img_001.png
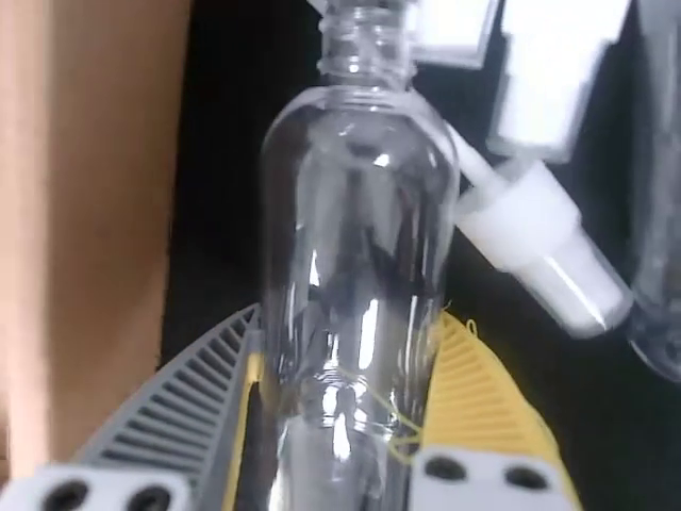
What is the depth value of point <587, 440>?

Close to 5.8in.

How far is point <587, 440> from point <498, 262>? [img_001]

roughly 2.6in

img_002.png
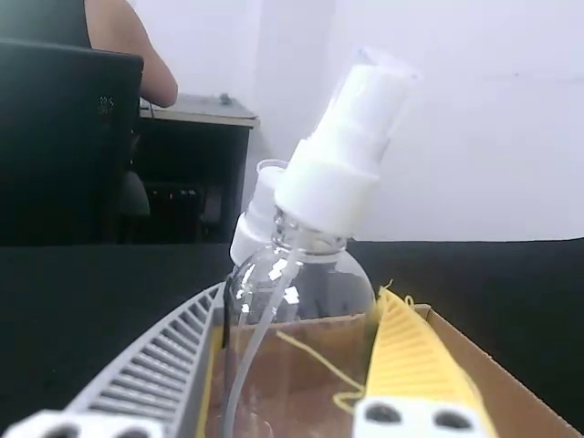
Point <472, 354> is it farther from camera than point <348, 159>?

yes

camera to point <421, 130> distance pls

Roughly 43.4in from the viewpoint.

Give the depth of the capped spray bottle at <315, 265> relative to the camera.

Depth: 4.4in.

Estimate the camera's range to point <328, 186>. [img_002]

I'd estimate 4.0in.

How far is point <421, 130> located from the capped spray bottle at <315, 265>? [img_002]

My estimate is 42.5in.

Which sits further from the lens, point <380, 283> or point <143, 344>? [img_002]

Point <380, 283> is further away.

